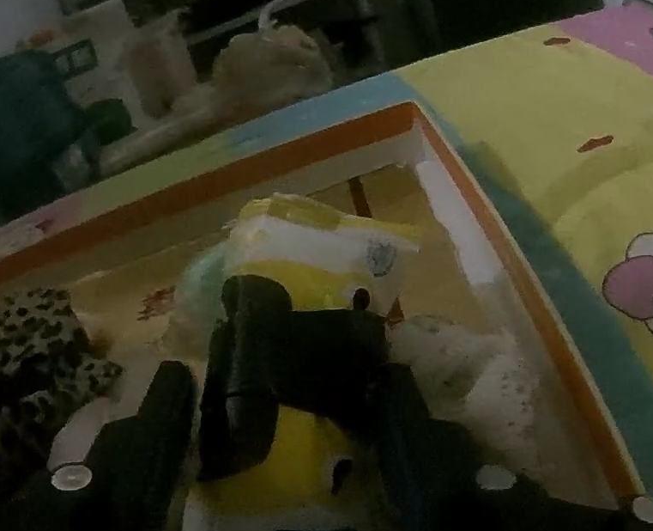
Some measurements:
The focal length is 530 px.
Q1. Who's closer to the camera, the surface at 47,501 or the surface at 613,283?
[a] the surface at 613,283
[b] the surface at 47,501
A1. b

Q2. From this vantage point, how far off is the yellow packet at 292,448?
[a] 10.3 inches
[b] 2.5 inches
[c] 6.4 inches
[d] 4.0 inches
A2. d

Q3. Straight-line distance, the surface at 500,134 to the yellow packet at 292,448?
[a] 2.2 inches
[b] 15.9 inches
[c] 8.2 inches
[d] 4.2 inches
A3. c

